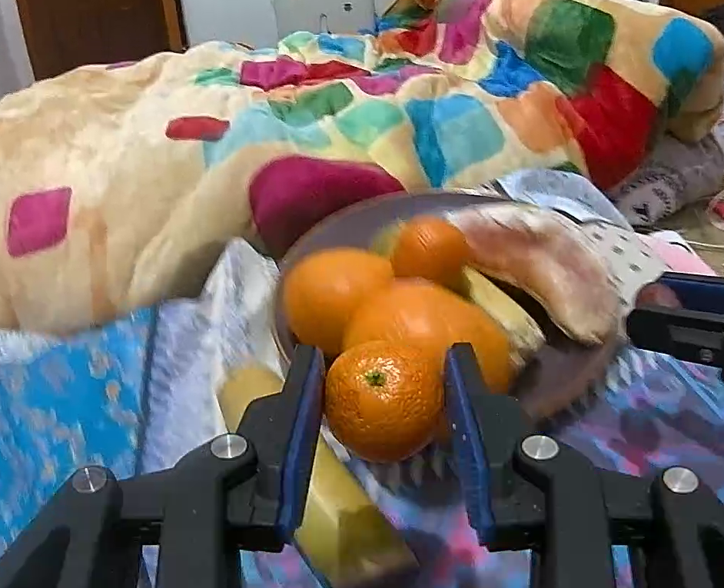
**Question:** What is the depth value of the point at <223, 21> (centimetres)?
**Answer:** That's 167.8 centimeters.

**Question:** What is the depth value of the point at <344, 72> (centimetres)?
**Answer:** That's 82.7 centimeters.

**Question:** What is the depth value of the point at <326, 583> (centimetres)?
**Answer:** That's 16.3 centimeters.

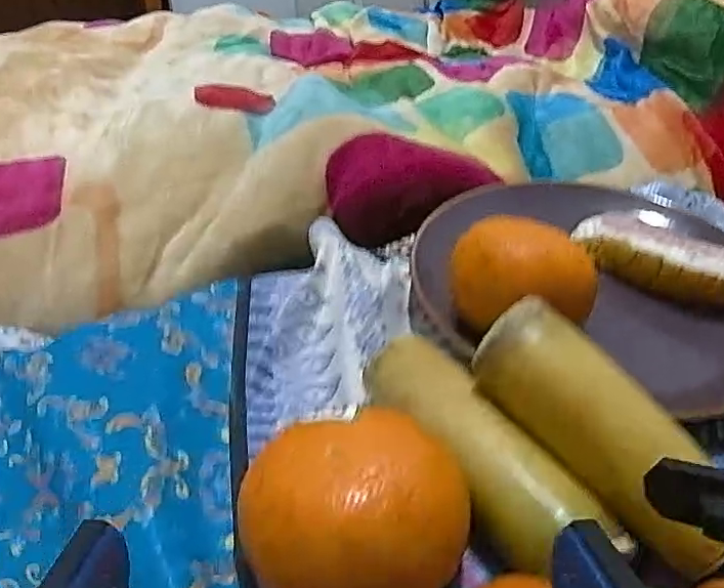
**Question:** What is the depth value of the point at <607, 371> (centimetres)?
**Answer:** That's 18.9 centimeters.

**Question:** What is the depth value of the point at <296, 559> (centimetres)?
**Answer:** That's 15.0 centimeters.

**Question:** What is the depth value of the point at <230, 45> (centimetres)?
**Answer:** That's 81.0 centimeters.

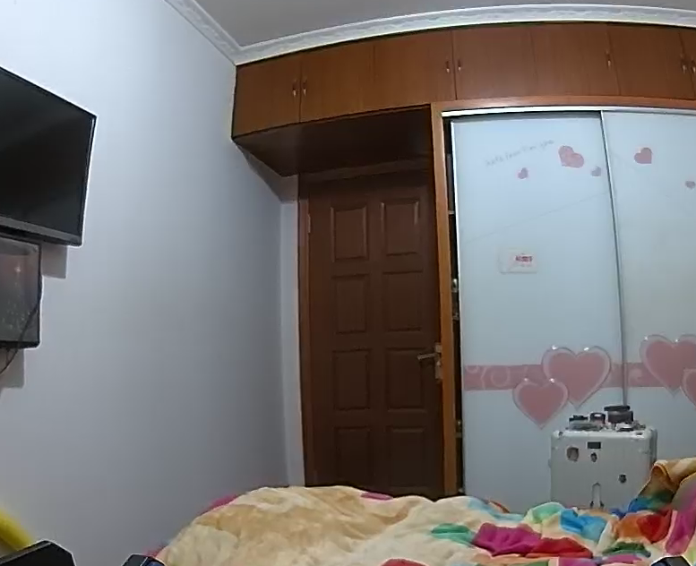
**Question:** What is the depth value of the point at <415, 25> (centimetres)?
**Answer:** That's 251.4 centimeters.

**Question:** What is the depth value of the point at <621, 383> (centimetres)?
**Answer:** That's 201.7 centimeters.

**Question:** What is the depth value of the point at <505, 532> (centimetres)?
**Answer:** That's 103.8 centimeters.

